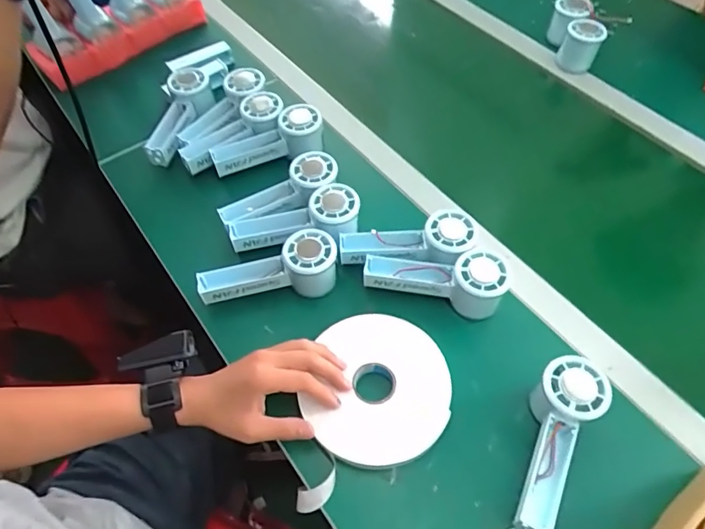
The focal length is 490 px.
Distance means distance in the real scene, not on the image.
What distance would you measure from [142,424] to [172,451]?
4.65 inches

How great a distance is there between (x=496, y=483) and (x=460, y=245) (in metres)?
0.234

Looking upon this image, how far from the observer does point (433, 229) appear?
54.7cm

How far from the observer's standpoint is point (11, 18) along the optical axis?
593 mm

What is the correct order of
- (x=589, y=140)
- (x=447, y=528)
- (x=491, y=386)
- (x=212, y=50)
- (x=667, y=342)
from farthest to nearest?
(x=667, y=342), (x=589, y=140), (x=212, y=50), (x=491, y=386), (x=447, y=528)

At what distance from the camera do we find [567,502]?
16.83 inches

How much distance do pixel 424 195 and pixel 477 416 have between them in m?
0.376

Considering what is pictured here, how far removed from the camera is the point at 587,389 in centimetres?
43.6

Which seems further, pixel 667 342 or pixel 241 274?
pixel 667 342

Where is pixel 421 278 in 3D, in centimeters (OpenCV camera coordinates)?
(7.5, 1.6, 53.8)

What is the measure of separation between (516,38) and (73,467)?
0.881 m

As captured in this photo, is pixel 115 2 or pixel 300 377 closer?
pixel 300 377

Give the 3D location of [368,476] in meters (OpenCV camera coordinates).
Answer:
(0.015, 0.197, 0.458)

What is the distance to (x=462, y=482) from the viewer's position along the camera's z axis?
450mm

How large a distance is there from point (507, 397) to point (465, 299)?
10.8 cm

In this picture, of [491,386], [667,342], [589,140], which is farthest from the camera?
[667,342]

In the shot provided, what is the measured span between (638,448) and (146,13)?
886 millimetres

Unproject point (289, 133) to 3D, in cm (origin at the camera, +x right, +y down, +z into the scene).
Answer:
(-8.2, -17.1, 64.1)

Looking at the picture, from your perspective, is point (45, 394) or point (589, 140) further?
point (589, 140)

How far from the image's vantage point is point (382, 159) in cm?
76.7

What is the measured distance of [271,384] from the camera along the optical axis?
44.6 centimetres

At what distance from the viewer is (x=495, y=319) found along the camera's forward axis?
0.530m

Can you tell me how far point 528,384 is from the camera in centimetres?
48.8
